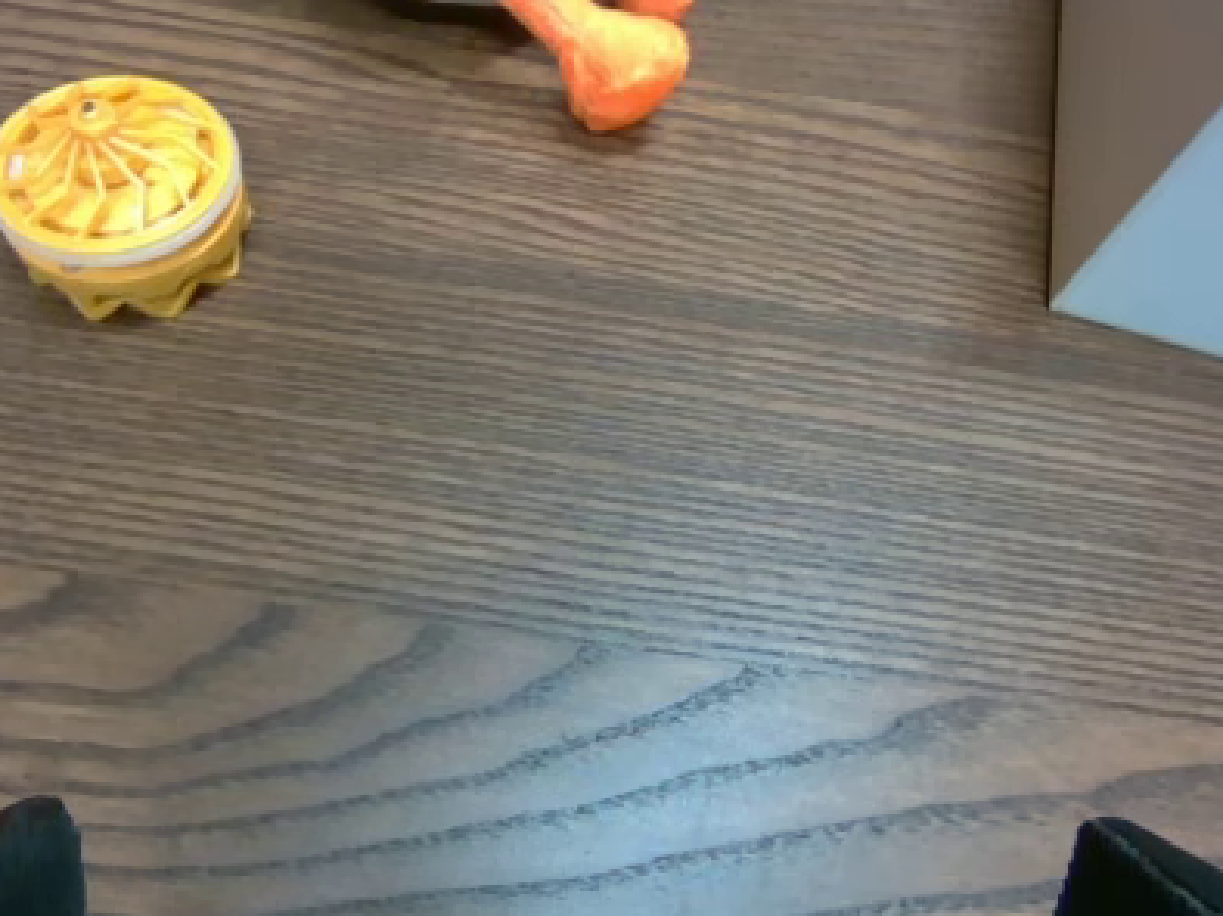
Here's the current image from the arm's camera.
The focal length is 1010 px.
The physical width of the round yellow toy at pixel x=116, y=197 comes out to 50 millimeters.
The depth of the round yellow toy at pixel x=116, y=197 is 202 millimeters.
